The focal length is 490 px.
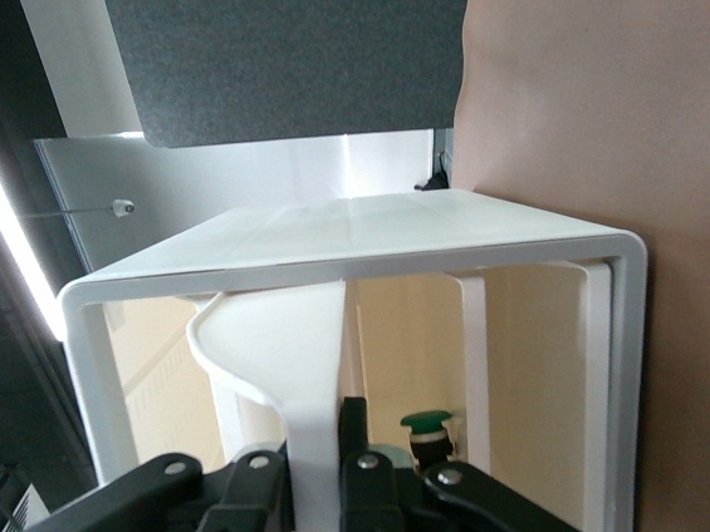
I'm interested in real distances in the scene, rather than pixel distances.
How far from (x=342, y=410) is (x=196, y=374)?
235 millimetres

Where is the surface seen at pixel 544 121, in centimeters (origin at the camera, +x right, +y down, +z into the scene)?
(14.4, -11.0, 36.2)

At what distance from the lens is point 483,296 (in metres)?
0.25

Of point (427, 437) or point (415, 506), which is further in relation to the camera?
point (427, 437)

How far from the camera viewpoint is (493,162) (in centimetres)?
49.2

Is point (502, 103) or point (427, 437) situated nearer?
point (427, 437)

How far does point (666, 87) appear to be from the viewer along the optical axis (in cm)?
22.3

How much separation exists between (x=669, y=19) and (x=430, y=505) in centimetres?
23.7

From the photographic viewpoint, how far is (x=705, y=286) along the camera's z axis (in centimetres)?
20.8

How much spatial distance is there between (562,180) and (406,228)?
0.414 feet

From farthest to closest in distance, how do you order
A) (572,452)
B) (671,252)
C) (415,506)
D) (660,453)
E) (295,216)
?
(295,216)
(572,452)
(660,453)
(671,252)
(415,506)

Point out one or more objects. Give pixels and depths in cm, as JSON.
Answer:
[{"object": "white panel", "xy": [312, 378], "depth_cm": 14.2}]

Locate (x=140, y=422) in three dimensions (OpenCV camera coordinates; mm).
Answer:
(-122, 89, 280)

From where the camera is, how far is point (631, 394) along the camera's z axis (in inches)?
10.21

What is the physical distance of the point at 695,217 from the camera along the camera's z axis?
0.21 meters

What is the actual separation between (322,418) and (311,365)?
0.03 m

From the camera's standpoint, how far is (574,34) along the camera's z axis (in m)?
0.30

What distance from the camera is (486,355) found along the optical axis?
25.6 cm
